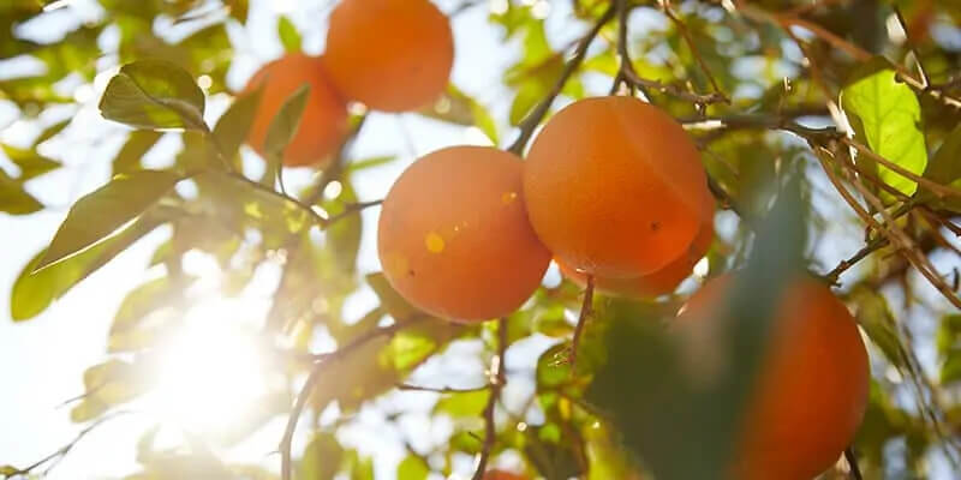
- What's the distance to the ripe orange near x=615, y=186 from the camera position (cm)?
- about 55.7 centimetres
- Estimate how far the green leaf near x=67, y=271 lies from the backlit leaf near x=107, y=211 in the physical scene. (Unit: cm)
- about 12.6 centimetres
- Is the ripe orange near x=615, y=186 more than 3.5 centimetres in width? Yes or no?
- yes
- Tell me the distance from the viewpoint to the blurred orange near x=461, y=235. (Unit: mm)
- about 595 millimetres
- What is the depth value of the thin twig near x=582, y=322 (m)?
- about 0.569 metres
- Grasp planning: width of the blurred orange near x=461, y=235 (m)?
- about 0.070 metres
